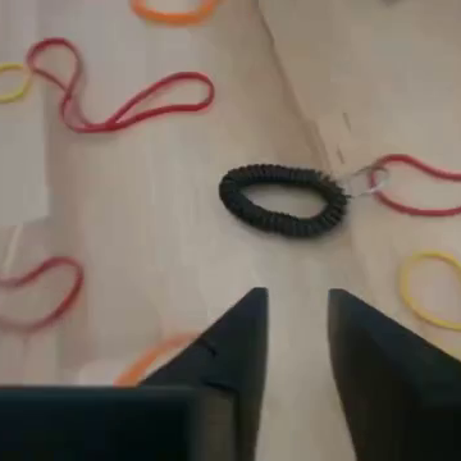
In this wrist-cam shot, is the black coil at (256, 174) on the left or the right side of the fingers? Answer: Left.
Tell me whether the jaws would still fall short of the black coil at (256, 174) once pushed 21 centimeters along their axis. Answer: No.
